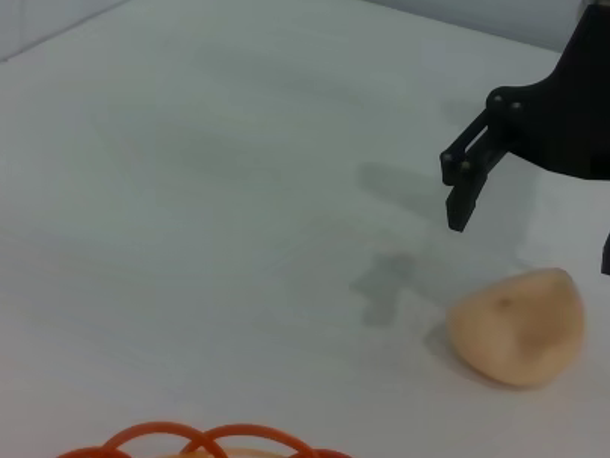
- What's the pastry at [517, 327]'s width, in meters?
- About 0.062 m
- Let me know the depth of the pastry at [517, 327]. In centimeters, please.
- About 43.5 cm
